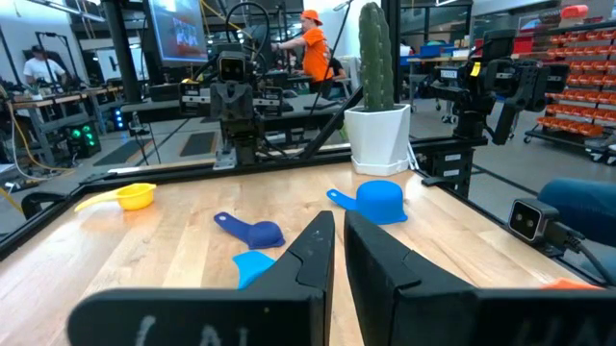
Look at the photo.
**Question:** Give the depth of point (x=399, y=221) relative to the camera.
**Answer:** Approx. 48.1 centimeters.

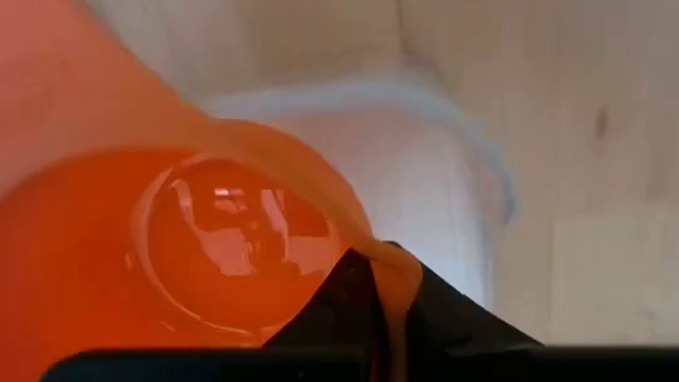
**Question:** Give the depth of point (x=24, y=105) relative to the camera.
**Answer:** Approx. 14.6 centimeters.

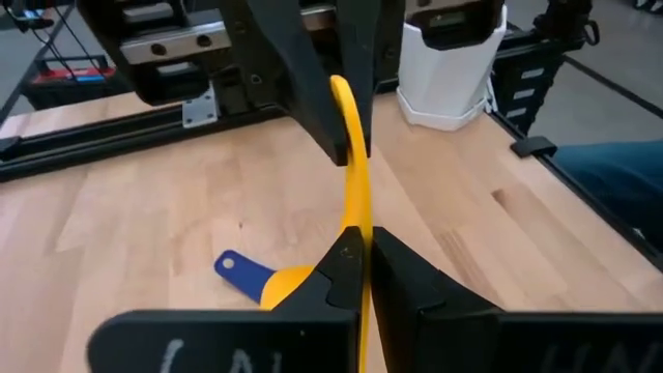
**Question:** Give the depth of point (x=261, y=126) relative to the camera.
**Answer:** Approx. 51.3 centimeters.

